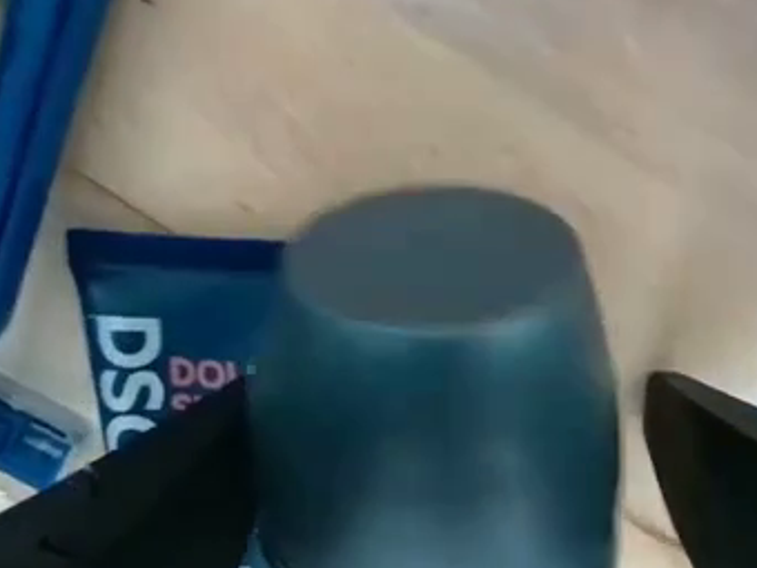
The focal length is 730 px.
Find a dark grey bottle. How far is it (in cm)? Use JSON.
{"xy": [435, 382], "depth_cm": 7.4}
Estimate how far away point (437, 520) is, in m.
0.08
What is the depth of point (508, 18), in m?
0.09
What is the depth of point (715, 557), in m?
0.10
